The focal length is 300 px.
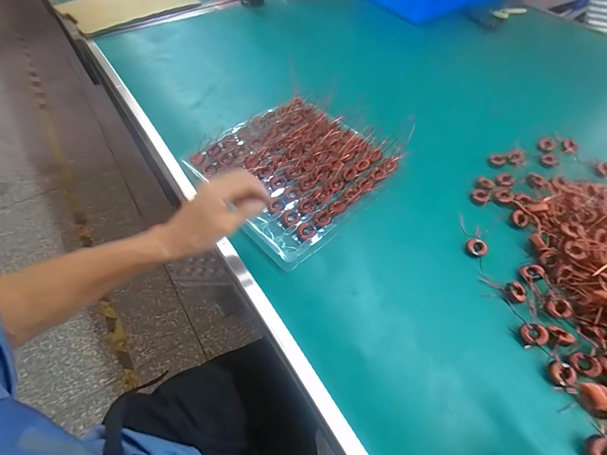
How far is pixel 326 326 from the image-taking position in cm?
37.5

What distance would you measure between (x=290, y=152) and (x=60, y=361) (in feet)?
3.48

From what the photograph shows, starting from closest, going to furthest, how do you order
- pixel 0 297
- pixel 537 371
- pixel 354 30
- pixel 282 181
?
1. pixel 0 297
2. pixel 537 371
3. pixel 282 181
4. pixel 354 30

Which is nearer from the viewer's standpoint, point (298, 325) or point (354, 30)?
point (298, 325)

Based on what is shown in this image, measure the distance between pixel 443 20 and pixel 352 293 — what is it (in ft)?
2.88

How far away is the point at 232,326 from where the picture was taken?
3.466 feet

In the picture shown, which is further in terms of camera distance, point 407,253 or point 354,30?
point 354,30

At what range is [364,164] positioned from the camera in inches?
20.11

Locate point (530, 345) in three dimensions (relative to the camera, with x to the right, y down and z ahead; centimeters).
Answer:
(27.5, 14.3, 36.1)

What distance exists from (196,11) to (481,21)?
0.81 meters

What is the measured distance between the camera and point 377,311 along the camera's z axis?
1.277 ft

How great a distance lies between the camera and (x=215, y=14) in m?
0.86

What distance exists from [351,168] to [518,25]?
785mm

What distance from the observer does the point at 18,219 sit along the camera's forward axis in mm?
1244

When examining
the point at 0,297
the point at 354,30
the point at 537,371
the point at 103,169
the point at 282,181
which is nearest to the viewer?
the point at 0,297

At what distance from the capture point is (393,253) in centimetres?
43.9

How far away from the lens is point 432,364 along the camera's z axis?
1.173 feet

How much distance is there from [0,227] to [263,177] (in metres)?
1.40

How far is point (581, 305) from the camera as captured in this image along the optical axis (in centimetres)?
38.3

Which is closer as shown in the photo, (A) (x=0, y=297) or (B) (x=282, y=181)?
(A) (x=0, y=297)

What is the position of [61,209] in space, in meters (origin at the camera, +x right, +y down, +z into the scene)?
(-1.063, -0.080, 1.306)

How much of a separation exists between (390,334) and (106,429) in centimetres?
39.0

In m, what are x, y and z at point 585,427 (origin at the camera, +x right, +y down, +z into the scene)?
(0.301, 0.213, 0.317)
